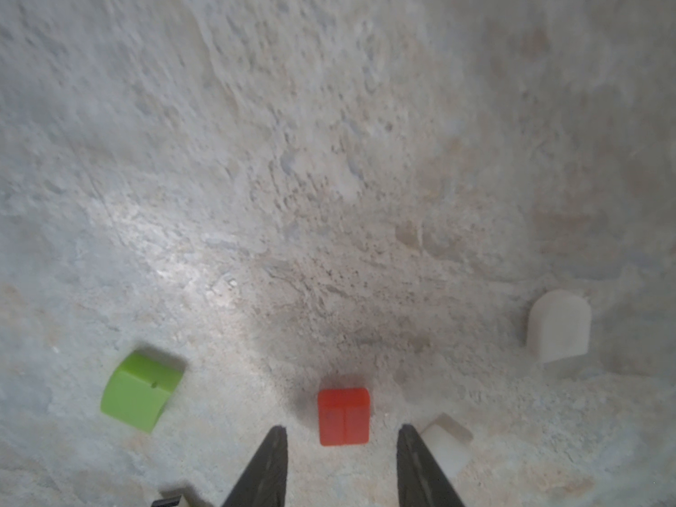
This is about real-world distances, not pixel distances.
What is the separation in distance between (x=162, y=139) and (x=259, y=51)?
3.1cm

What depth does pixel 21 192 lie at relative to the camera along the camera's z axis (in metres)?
0.080

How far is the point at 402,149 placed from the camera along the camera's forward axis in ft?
0.266

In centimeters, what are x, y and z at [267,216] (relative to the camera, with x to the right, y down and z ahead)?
(-2.0, -0.9, 8.5)

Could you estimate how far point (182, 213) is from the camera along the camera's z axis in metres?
0.083

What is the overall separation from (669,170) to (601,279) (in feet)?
0.108

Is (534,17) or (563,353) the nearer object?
(534,17)

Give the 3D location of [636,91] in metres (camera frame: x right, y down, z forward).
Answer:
(0.078, -0.039, 0.079)

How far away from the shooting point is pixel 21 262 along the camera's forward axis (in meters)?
0.085

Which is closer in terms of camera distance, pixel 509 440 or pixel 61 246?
pixel 61 246

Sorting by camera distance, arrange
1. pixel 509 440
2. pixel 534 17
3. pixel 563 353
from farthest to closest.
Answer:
1. pixel 509 440
2. pixel 563 353
3. pixel 534 17

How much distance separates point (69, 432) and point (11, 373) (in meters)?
0.026

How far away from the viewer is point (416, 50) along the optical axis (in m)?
0.074

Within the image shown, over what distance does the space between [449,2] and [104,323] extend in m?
0.123

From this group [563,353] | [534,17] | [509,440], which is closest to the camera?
[534,17]

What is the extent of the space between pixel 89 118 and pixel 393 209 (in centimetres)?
7.9

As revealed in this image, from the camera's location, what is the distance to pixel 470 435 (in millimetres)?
115

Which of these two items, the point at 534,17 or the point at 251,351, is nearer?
the point at 534,17

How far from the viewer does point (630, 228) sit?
0.091m

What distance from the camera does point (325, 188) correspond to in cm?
8.3

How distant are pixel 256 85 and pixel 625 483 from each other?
20.5 centimetres

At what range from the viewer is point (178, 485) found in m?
0.115

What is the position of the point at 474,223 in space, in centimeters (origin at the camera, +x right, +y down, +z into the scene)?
(4.0, -0.8, 8.8)
